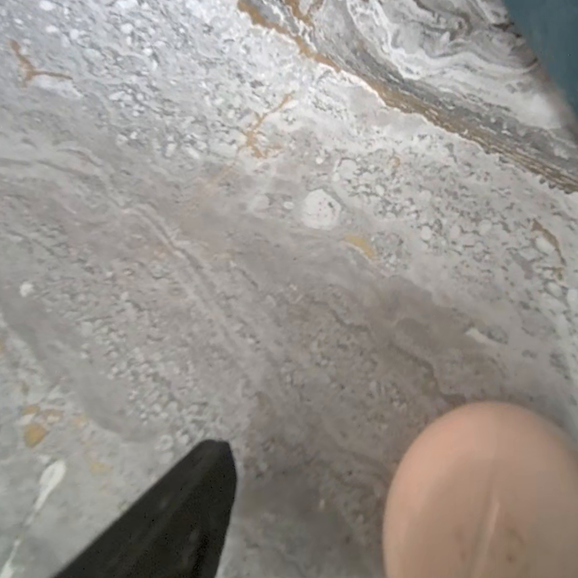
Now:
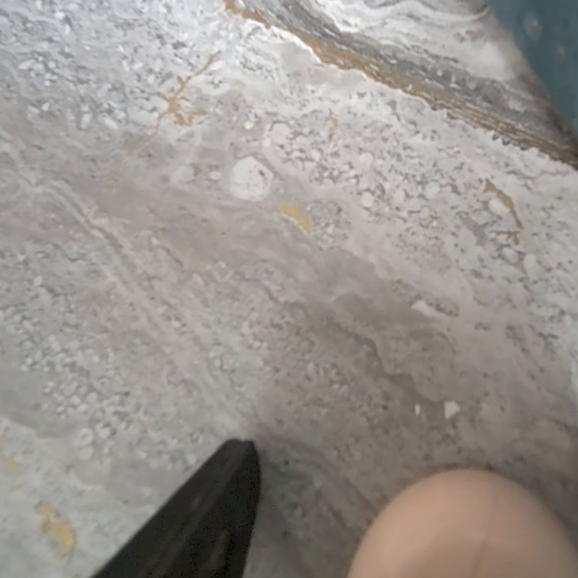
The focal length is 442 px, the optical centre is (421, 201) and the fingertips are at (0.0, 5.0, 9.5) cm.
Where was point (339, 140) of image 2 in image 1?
[401, 178]
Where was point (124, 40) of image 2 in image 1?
[206, 77]
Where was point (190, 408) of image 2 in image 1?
[262, 419]
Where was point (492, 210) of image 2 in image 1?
[539, 248]
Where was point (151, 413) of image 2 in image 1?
[226, 423]
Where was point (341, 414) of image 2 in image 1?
[400, 429]
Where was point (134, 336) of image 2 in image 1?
[212, 351]
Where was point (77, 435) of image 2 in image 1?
[158, 441]
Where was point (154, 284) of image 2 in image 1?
[231, 303]
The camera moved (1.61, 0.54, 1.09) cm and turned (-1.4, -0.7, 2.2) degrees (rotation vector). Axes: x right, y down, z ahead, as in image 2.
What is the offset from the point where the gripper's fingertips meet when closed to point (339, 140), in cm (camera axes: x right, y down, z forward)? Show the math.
In image 1: (401, 178)
Lens distortion: small
With the camera's turn undone = (401, 178) rotated by (1.4, 0.7, -2.2) degrees = (405, 168)
Parallax in x = 405 - 339 = 66 px
Pixels from centre = 405 - 421 = -16 px
Depth = (focal length * move right - pixels from centre * move ahead) / parallax = (442 * 1.61 - (-16) * 1.09) / 66 = (711.62 - (-17.44)) / 66 = 729.06 / 66 = 11.0 cm
Right of the camera = (x - centre x) * depth / focal length = (339 - 421) * 11.0 / 442 = -2.0 cm
Down from the camera = (y - centre y) * depth / focal length = (140 - 201) * 11.0 / 442 = -1.5 cm
From the fingertips = (right, down, depth) - fingertips = (-2.0, -1.5, 11.0) - (0.0, 5.0, 9.5) = (-2.0, -6.5, 1.5) cm
Would the fingertips close on that exact spot? no
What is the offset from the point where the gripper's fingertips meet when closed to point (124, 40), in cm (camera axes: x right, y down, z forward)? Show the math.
In image 1: (206, 77)
Lens distortion: small
With the camera's turn undone = (206, 77) rotated by (1.4, 0.7, -2.2) degrees = (206, 74)
Parallax in x = 206 - 124 = 82 px
Pixels from centre = 206 - 421 = -215 px
Depth = (focal length * move right - pixels from centre * move ahead) / parallax = (442 * 1.61 - (-215) * 1.09) / 82 = (711.62 - (-234.35)) / 82 = 945.97 / 82 = 11.5 cm
Right of the camera ~ -7.7 cm
Down from the camera ~ -3.9 cm
From the fingertips = (right, down, depth) - fingertips = (-7.7, -3.9, 11.5) - (0.0, 5.0, 9.5) = (-7.7, -8.9, 2.0) cm
Would the fingertips close on that exact spot? no
